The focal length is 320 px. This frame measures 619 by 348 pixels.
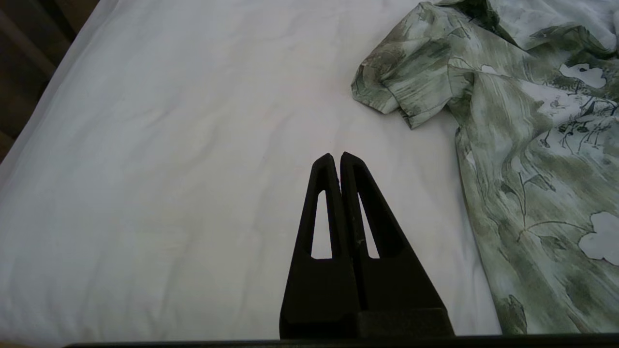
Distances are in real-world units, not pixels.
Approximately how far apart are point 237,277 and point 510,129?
28.2cm

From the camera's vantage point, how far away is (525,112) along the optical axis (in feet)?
1.00

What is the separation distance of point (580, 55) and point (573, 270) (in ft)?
0.93

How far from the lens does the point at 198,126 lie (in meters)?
0.33

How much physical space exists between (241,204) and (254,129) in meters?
0.09

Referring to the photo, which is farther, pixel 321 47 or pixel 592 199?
pixel 321 47

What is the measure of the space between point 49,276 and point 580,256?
452 mm

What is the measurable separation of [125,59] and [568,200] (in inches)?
19.36

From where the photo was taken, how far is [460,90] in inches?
12.60

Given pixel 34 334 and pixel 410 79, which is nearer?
pixel 34 334

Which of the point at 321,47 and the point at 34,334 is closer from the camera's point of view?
the point at 34,334

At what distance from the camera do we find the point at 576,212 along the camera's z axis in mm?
291

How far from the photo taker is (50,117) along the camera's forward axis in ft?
1.07

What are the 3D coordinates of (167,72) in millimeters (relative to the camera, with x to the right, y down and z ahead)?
(-162, -123, 358)

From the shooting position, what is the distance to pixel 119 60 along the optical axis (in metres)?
0.36

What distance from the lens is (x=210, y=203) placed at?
0.29 m

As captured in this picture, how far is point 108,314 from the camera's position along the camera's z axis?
0.25m

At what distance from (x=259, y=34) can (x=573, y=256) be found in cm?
41.6

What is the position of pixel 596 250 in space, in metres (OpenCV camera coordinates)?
(0.253, 0.062, 0.273)

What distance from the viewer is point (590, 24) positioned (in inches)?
15.71

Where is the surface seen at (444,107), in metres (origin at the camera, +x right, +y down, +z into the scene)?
(0.156, -0.084, 0.359)
